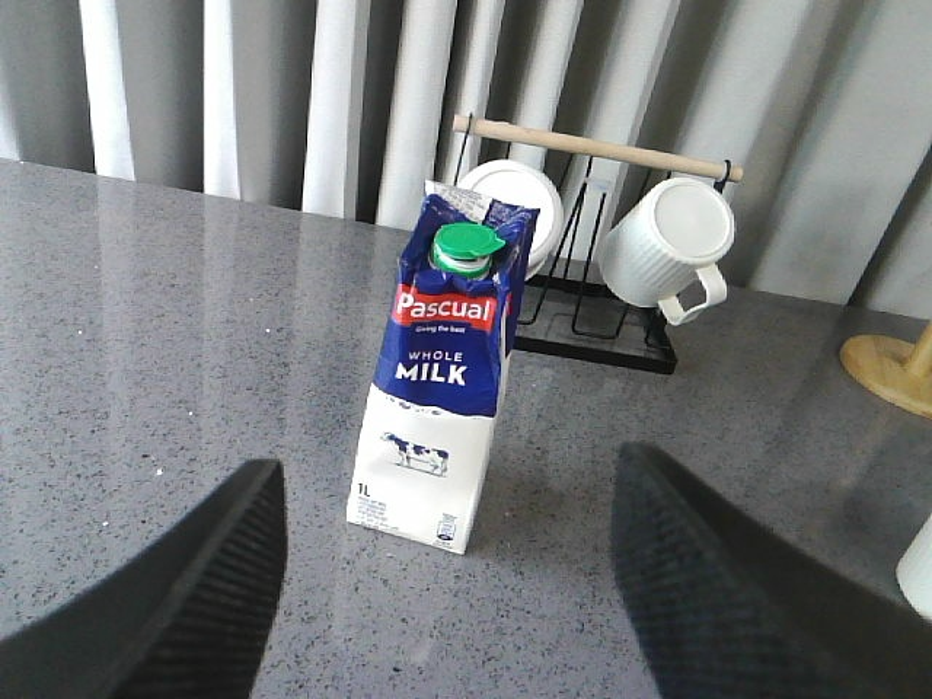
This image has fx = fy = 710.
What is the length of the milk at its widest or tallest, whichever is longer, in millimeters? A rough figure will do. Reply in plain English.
About 207 millimetres, I think.
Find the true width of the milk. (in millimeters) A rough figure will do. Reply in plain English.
64 millimetres, roughly.
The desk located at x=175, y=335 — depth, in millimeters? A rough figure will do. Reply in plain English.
The desk sits about 563 millimetres away.
